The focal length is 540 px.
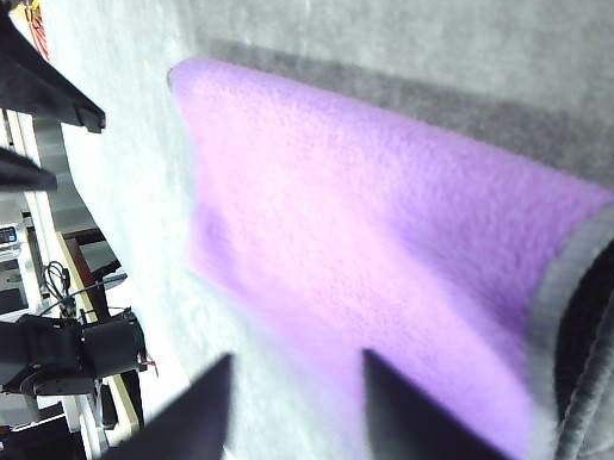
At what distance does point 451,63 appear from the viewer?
0.467 feet

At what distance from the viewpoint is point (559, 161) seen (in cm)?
12.1

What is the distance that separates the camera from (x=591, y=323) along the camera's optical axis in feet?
0.386

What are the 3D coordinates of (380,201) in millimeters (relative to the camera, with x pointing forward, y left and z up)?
(146, -20, 8)

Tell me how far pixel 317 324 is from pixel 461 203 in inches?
4.39

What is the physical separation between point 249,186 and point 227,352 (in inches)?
6.47

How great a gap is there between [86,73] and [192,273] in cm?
32.8

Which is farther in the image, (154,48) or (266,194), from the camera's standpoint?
(154,48)

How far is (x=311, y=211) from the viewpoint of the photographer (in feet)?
0.645

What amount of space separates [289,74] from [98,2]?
0.342 metres

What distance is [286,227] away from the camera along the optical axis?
0.219 meters

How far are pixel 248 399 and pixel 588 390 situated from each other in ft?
0.824

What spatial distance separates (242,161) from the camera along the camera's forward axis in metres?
0.230

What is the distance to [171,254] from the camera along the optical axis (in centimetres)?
43.9

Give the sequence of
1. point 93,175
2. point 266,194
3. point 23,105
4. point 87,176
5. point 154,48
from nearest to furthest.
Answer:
1. point 266,194
2. point 23,105
3. point 154,48
4. point 93,175
5. point 87,176

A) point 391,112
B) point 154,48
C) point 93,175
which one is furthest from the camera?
point 93,175

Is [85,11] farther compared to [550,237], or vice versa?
[85,11]

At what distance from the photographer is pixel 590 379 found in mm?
124

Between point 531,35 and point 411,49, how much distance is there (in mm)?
39

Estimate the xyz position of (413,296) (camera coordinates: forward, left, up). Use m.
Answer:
(0.155, -0.030, -0.019)

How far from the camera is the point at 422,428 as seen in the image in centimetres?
8.8

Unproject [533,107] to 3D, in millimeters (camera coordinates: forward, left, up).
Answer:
(124, -51, 28)

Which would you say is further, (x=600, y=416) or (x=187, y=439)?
(x=600, y=416)
